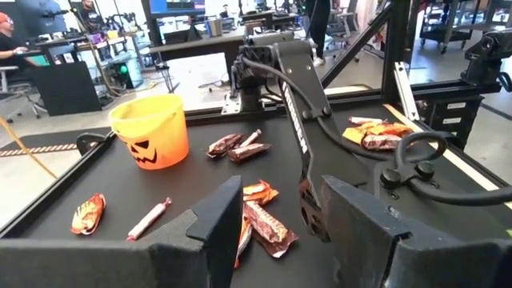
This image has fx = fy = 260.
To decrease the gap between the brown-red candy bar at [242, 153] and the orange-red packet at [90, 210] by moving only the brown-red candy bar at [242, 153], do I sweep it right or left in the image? left
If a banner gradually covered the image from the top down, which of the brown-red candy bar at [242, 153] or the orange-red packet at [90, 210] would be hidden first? the brown-red candy bar
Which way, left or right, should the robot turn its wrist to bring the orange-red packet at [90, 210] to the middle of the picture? left
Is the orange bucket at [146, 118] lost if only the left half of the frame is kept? no
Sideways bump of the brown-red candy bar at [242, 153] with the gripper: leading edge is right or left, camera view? left
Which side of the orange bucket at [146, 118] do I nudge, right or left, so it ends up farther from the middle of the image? right
